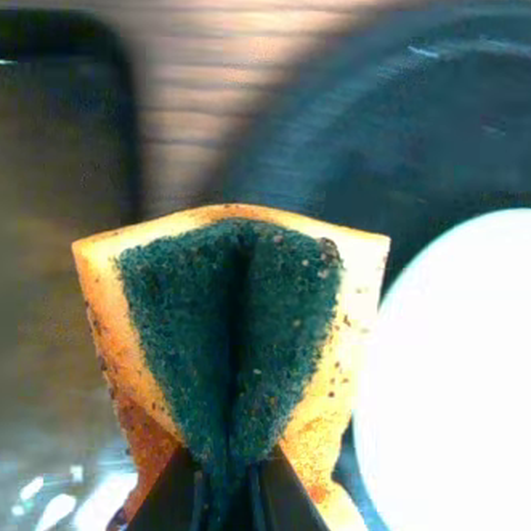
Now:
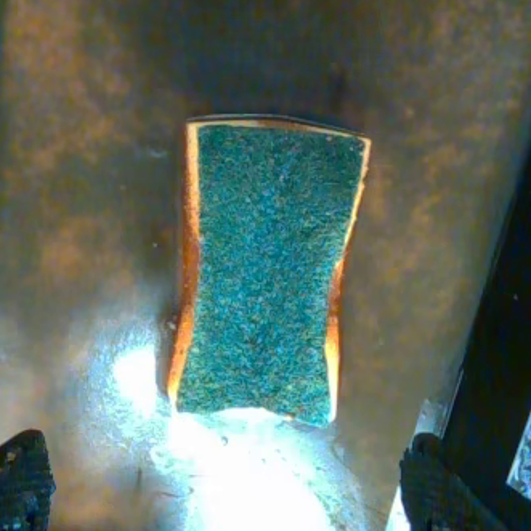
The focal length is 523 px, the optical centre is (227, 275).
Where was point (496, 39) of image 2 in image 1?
[85, 156]
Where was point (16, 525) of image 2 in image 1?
on the gripper
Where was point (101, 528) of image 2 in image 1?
out of view
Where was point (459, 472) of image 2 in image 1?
on the gripper
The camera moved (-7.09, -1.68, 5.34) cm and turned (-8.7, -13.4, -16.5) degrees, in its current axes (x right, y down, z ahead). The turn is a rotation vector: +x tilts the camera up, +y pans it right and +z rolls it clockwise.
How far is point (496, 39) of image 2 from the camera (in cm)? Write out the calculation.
Match in image 1: (85, 156)
Lens distortion: small
Without the rotation = (85, 156) rotated by (8.7, 13.4, 16.5) degrees = (257, 55)
Shift in x = 257 - 496 = -239 px
Pixels from centre = 257 - 227 = 30 px
Depth = (focal length × move right - pixels from centre × move ahead) / shift = (523 × (-7.09) - 30 × 5.34) / (-239) = (-3708.07 - 160.2) / (-239) = -3868.27 / (-239) = 16.2 cm
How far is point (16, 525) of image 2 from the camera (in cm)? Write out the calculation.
Match in image 1: it moves with the camera, so can't triangulate
Estimated depth ≈ 8.4 cm
